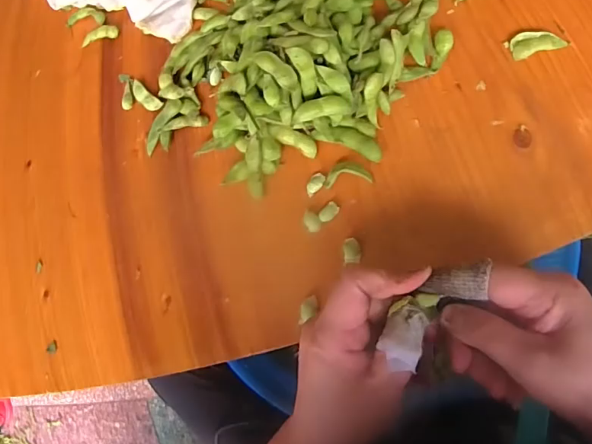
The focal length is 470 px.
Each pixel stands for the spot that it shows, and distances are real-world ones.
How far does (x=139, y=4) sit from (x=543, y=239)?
0.415 metres

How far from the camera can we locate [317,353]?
0.826 ft

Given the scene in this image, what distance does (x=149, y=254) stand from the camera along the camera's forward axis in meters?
0.380

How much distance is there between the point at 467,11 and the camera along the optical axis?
0.325 metres

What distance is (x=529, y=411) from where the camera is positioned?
25.2cm

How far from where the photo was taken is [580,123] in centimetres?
28.5

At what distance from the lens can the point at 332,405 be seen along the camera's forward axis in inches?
9.84

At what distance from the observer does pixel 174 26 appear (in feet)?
1.338

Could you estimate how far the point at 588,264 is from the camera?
48.5cm

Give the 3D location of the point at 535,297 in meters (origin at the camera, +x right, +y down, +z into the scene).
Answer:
(0.123, 0.044, 0.223)

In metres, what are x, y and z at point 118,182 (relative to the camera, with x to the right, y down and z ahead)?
(-0.163, -0.029, 0.405)

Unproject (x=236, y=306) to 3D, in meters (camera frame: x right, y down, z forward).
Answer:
(-0.046, 0.064, 0.349)

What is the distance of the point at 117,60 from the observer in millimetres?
440
